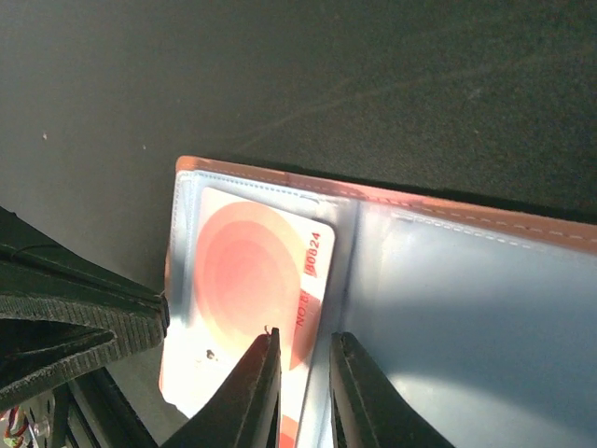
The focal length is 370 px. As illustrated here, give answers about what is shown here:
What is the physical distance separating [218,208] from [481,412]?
0.090m

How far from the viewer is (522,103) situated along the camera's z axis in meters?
0.073

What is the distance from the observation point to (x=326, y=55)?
104mm

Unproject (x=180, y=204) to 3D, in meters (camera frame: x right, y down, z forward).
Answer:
(-0.042, -0.008, 0.135)

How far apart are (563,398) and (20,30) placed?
1.390 ft

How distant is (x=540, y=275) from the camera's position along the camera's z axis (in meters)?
0.069

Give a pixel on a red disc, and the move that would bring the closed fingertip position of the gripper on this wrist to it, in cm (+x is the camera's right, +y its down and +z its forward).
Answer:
[244,271], offset (-1.8, -1.9, 1.8)

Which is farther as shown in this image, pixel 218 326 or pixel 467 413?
pixel 218 326

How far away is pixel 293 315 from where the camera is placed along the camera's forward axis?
0.103m

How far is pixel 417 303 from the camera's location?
8.4 centimetres

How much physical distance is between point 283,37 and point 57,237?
0.242 meters

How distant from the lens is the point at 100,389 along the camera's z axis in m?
0.236

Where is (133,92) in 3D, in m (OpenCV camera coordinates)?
(-0.080, -0.066, 0.180)

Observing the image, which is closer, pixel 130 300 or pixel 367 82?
pixel 367 82

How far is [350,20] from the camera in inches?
3.87

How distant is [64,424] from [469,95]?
0.325 meters

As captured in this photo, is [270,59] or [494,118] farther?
[270,59]

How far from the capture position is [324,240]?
0.095 metres
